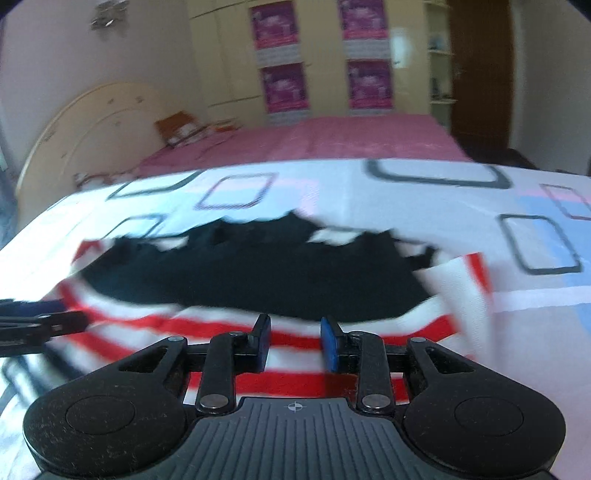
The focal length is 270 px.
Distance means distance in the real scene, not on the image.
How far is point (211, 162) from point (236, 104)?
1.167 metres

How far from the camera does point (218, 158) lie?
1.458 metres

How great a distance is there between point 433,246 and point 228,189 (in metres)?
0.313

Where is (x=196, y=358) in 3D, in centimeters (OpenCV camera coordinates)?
(-3.4, 3.5, 8.4)

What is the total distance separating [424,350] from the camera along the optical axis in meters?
0.079

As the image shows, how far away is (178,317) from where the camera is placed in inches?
7.92

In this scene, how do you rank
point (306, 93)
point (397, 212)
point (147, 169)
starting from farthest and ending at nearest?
point (306, 93)
point (147, 169)
point (397, 212)

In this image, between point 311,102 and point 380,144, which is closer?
point 380,144

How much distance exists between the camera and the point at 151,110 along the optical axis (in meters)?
1.521

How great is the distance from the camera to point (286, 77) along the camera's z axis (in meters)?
2.008

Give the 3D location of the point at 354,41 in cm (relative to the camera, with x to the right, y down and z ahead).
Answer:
(47.2, -173.5, 171.0)

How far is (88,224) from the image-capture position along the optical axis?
42.8cm

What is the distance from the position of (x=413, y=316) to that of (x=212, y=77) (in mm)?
2634

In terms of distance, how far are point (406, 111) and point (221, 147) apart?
5.216 feet

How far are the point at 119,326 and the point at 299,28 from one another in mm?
2439

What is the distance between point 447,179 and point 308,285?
296mm

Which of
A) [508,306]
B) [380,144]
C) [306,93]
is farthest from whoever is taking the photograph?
[306,93]

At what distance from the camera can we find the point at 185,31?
1670 millimetres

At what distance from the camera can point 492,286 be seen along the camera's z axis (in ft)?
0.675

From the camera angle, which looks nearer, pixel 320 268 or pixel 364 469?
pixel 364 469

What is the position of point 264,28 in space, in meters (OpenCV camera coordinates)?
(-0.272, -1.897, 1.722)

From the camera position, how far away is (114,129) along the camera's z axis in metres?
1.233

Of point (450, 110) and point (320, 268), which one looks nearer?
point (320, 268)
